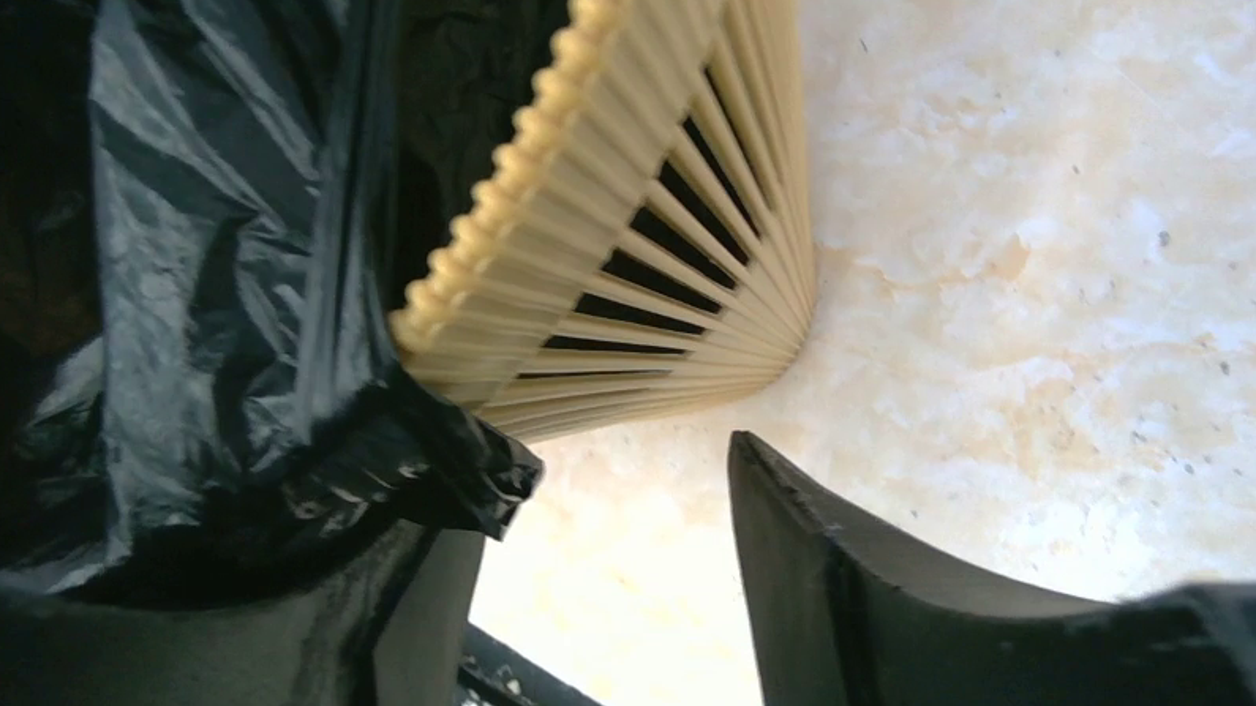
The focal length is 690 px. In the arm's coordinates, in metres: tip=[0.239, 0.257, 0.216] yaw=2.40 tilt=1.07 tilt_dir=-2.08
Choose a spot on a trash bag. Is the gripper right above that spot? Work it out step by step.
Trash bag: at (203, 215)
Going straight down, the gripper lands at: (606, 444)
Error right in the image ≈ -0.017 m
Error up in the image ≈ 0.026 m
Image right, in the arm's axes = (cos(yaw), sin(yaw)) = (cos(2.40), sin(2.40)) = (-0.737, 0.675)
Image up, in the arm's axes = (-sin(yaw), cos(yaw)) = (-0.675, -0.737)
Move = error right * image right + error up * image up = -0.017 * (-0.737, 0.675) + 0.026 * (-0.675, -0.737) = (-0.005, -0.031) m
Goal = tip + move = (0.239, 0.257) + (-0.005, -0.031) = (0.234, 0.226) m
Length of the move = sqrt((-0.005)^2 + (-0.031)^2) = 0.031 m
Lined up (within 0.02 m)? 0.031 >= 0.02, so no
